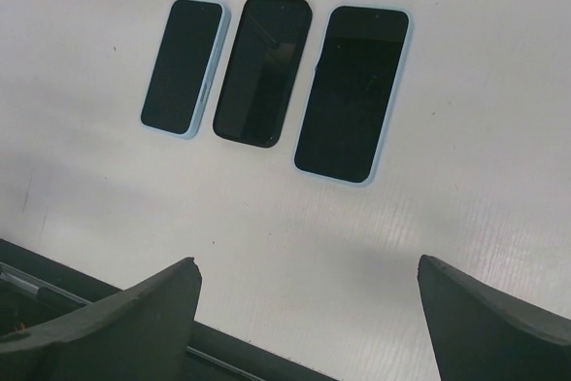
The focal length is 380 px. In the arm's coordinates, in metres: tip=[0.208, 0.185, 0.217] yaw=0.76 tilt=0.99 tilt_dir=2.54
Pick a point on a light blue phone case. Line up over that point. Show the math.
Light blue phone case: at (411, 23)
Going straight down, the gripper lands at: (378, 249)
Offset right in the picture ≈ 0.036 m
Offset up in the picture ≈ 0.215 m
Picture right, in the arm's axes = (cos(yaw), sin(yaw)) = (cos(0.76), sin(0.76)) = (0.725, 0.689)
Picture up, in the arm's axes = (-sin(yaw), cos(yaw)) = (-0.689, 0.725)
Move = offset right × picture right + offset up × picture up = 0.036 × (0.725, 0.689) + 0.215 × (-0.689, 0.725) = (-0.122, 0.181) m
Target = tip + move = (0.208, 0.185) + (-0.122, 0.181) = (0.086, 0.366) m
Length of the move = √((-0.122)² + 0.181²) = 0.218 m
Lined up to begin with (within 0.02 m)? 0.218 ≥ 0.02, so no
